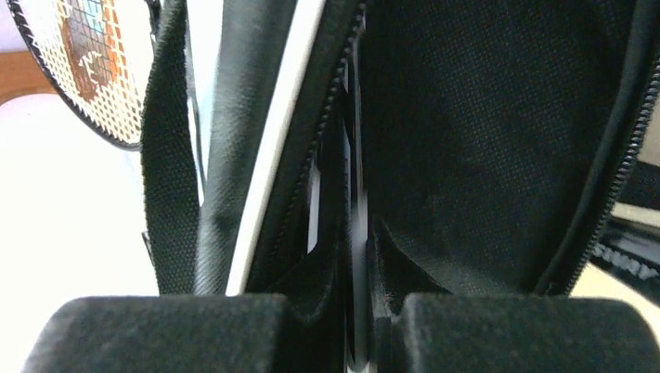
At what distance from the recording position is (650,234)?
111 millimetres

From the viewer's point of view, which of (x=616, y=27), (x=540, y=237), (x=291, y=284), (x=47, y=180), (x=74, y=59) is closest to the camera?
(x=291, y=284)

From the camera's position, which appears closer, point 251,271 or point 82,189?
point 251,271

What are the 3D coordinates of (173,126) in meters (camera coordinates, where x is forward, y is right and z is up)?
(0.109, -0.041, 0.016)

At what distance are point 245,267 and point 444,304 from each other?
0.203 feet

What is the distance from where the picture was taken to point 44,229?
0.62 metres

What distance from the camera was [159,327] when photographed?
3.4cm

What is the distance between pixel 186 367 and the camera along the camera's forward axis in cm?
3.2

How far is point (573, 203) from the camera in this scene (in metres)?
0.13

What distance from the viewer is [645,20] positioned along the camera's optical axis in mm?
105

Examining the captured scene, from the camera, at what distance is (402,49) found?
13.0 centimetres

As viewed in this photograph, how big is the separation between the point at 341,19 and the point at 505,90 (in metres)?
0.08

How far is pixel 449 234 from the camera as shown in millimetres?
146

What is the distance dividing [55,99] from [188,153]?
516 mm

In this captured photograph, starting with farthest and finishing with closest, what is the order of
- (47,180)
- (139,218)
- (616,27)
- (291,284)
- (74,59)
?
(139,218)
(47,180)
(74,59)
(616,27)
(291,284)

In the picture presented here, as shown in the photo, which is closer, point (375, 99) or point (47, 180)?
point (375, 99)

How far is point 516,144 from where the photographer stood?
12.8 centimetres

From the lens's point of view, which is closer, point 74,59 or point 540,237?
point 540,237

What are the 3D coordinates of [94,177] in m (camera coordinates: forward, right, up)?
(0.647, -0.362, 0.014)

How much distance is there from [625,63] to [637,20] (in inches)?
0.46

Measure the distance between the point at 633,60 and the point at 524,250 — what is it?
0.223 ft

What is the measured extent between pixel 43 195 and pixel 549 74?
0.69m

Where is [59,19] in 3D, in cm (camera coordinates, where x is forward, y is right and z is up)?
(32.0, -20.5, 12.7)
